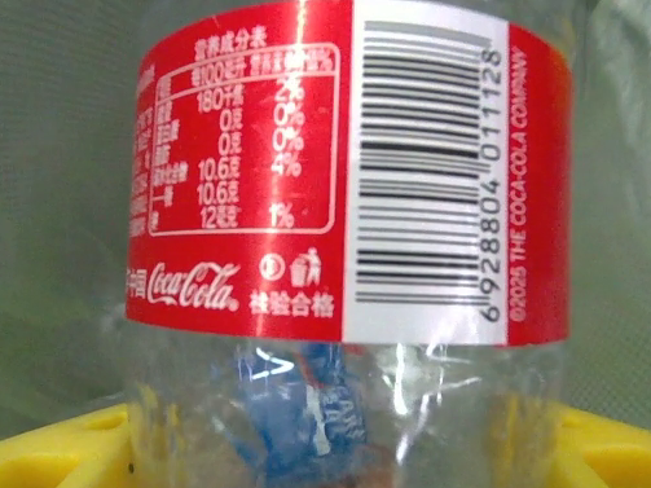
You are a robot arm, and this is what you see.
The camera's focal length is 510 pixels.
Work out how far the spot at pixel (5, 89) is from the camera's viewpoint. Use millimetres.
150 millimetres
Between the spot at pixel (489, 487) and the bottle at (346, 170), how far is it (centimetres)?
4.2 centimetres
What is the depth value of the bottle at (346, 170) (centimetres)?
6.0 centimetres
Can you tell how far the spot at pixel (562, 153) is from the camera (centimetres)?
7.2 centimetres
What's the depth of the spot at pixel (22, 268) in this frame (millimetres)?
188 millimetres
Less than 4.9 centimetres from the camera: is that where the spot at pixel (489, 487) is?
no
